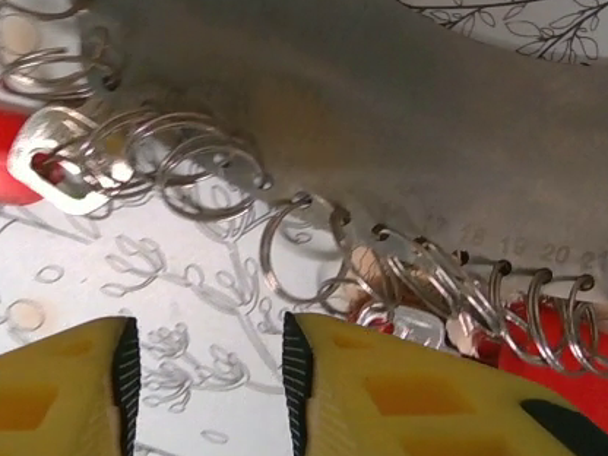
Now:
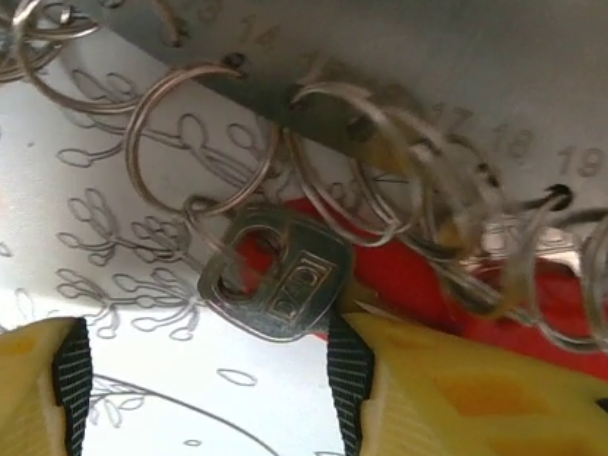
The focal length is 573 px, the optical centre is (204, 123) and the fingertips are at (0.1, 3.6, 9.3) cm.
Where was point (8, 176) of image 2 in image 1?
[64, 301]
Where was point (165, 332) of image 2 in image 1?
[166, 406]
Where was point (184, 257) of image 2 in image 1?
[184, 355]
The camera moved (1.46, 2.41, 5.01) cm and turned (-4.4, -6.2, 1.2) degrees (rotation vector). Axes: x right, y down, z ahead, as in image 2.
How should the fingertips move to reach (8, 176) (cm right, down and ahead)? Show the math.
Match in image 1: (64, 301)
Lens distortion: small
With the camera's turn undone = (64, 301) rotated by (4.4, 6.2, -1.2) degrees = (134, 253)
Parallax in x = 134 - 8 = 126 px
Pixels from centre = 134 - 204 = -70 px
Depth = (focal length * move right - pixels from centre * move ahead) / parallax = (573 * 1.46 - (-70) * 5.01) / 126 = (836.58 - (-350.7)) / 126 = 1187.28 / 126 = 9.4 cm
Right of the camera = (x - centre x) * depth / focal length = (8 - 204) * 9.4 / 573 = -3.2 cm
Down from the camera = (y - centre y) * depth / focal length = (176 - 123) * 9.4 / 573 = 0.9 cm
Offset = (right, down, depth) - fingertips = (-3.2, 0.9, 9.4) - (0.1, 3.6, 9.3) = (-3.3, -2.7, 0.1) cm
Would closing now pinch that exact spot? no
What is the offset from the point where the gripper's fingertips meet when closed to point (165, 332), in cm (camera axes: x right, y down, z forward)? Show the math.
Match in image 1: (166, 406)
Lens distortion: small
With the camera's turn undone = (166, 406) rotated by (4.4, 6.2, -1.2) degrees = (234, 353)
Parallax in x = 234 - 165 = 69 px
Pixels from centre = 234 - 204 = 30 px
Depth = (focal length * move right - pixels from centre * move ahead) / parallax = (573 * 1.46 - 30 * 5.01) / 69 = (836.58 - 150.3) / 69 = 686.28 / 69 = 9.9 cm
Right of the camera = (x - centre x) * depth / focal length = (165 - 204) * 9.9 / 573 = -0.7 cm
Down from the camera = (y - centre y) * depth / focal length = (332 - 123) * 9.9 / 573 = 3.6 cm
Offset = (right, down, depth) - fingertips = (-0.7, 3.6, 9.9) - (0.1, 3.6, 9.3) = (-0.8, 0.0, 0.6) cm
Would closing now pinch that exact spot? maybe
